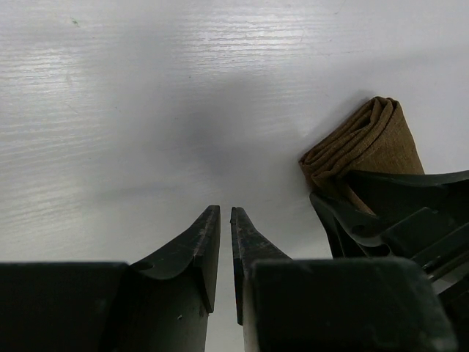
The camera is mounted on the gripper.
The forward offset of the cloth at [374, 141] from the gripper's fingertips along the tool axis is 0.071 m.
The off-center distance of the cloth from the gripper centerline is 0.106 m right.
